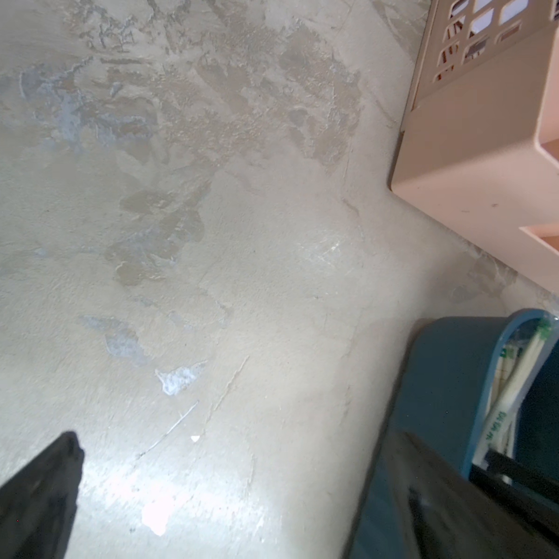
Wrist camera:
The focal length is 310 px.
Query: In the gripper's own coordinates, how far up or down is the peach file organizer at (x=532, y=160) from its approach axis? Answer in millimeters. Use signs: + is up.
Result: 64
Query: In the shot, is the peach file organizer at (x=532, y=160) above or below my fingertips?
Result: above
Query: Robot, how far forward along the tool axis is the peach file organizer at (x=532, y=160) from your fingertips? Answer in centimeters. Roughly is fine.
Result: 10
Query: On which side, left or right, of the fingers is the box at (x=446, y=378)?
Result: right
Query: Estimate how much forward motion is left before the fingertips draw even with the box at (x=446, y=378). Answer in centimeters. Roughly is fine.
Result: 8
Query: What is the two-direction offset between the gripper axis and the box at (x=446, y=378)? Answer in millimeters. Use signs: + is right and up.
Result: [128, -55]
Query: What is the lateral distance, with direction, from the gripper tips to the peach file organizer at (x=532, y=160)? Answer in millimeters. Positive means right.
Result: 150
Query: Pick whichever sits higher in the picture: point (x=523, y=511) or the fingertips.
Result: the fingertips
